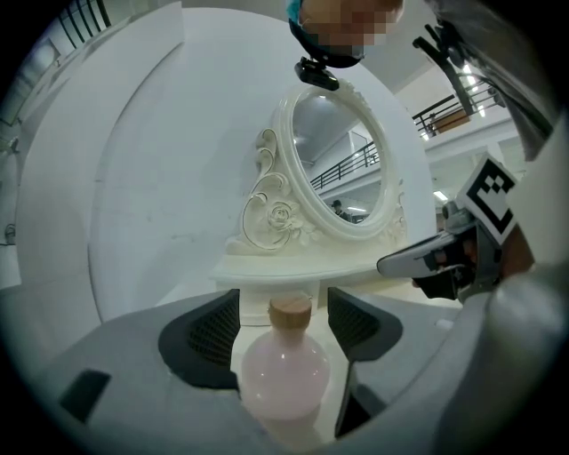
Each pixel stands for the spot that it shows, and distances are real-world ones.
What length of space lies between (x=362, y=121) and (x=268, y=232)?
2.221ft

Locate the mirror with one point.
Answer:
(342,169)

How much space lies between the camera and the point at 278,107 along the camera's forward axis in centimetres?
33.5

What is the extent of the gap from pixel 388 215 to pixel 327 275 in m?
0.399

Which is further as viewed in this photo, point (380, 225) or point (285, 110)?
point (380, 225)

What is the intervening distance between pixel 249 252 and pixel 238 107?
0.433 m

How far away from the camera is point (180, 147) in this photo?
281 millimetres

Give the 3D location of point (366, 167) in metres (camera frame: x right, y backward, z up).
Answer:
(0.340, -0.479, 0.241)

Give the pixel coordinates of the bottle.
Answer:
(283, 378)

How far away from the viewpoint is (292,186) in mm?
323

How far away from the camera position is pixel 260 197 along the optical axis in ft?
0.993

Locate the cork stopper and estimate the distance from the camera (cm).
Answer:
(291, 311), 8.1 cm

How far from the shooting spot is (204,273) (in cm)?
29.6

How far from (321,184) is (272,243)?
0.238m

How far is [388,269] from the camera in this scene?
0.467 feet

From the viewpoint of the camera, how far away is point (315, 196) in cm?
33.4

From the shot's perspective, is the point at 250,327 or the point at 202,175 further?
the point at 202,175

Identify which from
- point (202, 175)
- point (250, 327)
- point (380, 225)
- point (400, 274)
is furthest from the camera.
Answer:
point (380, 225)

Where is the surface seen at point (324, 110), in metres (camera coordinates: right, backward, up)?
(0.157, -0.424, 0.457)

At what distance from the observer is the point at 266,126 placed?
349mm
